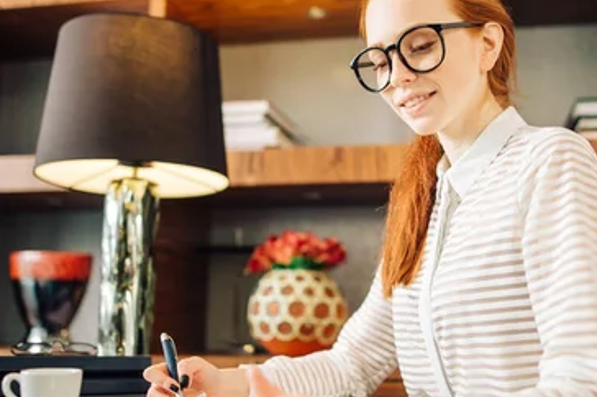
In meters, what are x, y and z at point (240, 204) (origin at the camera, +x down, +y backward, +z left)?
(0.02, -2.21, 0.19)

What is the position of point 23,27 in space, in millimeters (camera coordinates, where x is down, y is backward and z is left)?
(-561, -2326, 898)

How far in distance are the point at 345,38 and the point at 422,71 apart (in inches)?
57.1

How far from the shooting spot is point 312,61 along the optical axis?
91.7 inches

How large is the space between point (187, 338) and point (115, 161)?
85cm

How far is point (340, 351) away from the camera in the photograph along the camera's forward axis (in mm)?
1087

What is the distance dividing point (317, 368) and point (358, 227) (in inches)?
47.2

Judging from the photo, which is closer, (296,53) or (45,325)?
(45,325)

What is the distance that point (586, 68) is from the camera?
2070 mm

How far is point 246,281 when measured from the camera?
2.19 metres

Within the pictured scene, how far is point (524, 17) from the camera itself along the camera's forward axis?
2.05m

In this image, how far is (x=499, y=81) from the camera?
1.03m

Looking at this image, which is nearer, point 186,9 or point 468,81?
point 468,81

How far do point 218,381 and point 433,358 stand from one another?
0.30 meters

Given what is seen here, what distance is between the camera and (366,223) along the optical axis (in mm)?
2195

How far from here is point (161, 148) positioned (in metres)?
1.32

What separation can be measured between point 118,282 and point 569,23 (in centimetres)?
158

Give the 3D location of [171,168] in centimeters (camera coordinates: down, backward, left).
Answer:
(-7, -152, 28)

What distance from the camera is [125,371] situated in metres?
0.98

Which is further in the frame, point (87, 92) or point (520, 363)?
point (87, 92)

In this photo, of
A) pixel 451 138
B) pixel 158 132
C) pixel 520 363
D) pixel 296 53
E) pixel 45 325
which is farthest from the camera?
pixel 296 53

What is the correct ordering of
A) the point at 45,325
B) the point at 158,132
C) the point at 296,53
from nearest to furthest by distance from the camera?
the point at 158,132 → the point at 45,325 → the point at 296,53

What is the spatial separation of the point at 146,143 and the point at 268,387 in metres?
0.86
